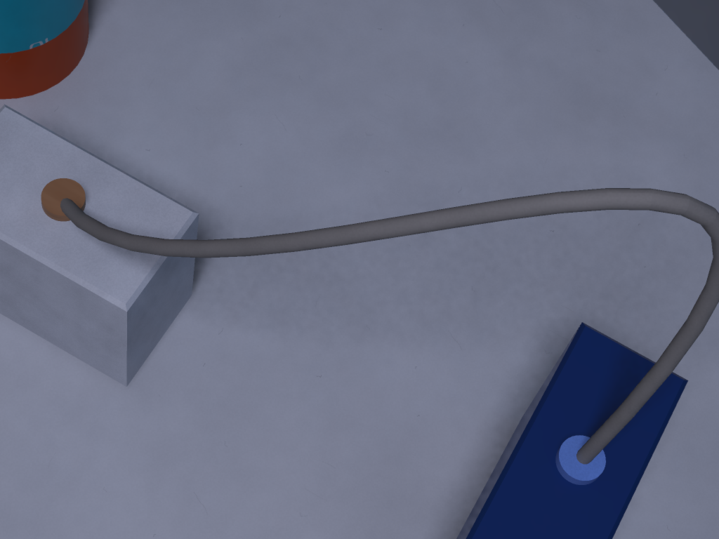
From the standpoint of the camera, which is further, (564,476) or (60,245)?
(60,245)

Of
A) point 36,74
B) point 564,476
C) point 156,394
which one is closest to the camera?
point 564,476

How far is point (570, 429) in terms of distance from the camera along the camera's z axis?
596 millimetres

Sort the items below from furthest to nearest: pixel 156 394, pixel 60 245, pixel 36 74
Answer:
1. pixel 36 74
2. pixel 156 394
3. pixel 60 245

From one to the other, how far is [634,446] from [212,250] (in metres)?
0.194

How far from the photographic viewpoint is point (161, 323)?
693mm

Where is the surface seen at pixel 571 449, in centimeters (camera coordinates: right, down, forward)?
(8.5, 7.2, 58.6)

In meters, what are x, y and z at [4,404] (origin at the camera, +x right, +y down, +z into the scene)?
(-0.165, 0.063, 0.684)

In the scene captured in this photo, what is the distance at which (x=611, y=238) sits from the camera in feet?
2.539

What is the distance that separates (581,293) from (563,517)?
0.201 meters

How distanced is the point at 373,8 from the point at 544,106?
11.1 centimetres

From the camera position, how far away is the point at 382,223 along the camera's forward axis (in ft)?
1.556

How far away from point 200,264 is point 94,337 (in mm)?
85

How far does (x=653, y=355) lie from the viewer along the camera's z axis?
74.5 cm

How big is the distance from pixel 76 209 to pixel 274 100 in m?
0.190

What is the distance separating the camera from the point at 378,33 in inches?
32.09

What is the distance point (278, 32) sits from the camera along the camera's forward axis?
2.644 feet

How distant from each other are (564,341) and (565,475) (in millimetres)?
166

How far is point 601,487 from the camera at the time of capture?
586 millimetres

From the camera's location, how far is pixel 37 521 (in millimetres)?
661

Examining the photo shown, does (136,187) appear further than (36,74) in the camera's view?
No

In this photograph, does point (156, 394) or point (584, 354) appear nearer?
point (584, 354)

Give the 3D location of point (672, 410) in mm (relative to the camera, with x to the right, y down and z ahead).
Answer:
(129, 58, 607)
